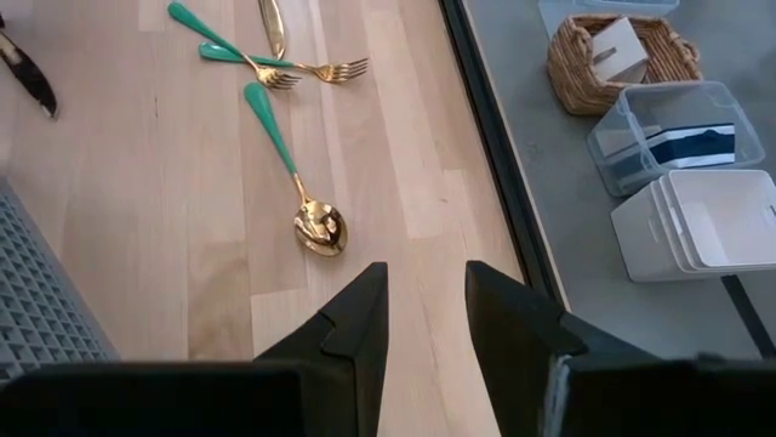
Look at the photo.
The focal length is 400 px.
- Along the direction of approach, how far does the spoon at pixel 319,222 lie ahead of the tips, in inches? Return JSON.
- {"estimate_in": 8.5}
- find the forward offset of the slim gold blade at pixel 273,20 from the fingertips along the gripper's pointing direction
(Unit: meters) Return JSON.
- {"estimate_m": 0.383}
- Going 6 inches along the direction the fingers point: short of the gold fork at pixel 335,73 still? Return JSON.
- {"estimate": true}
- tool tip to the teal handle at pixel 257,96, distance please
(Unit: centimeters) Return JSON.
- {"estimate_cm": 33.7}
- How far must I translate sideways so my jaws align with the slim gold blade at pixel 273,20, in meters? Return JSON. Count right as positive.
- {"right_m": -0.135}
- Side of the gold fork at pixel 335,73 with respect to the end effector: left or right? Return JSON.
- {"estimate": "left"}
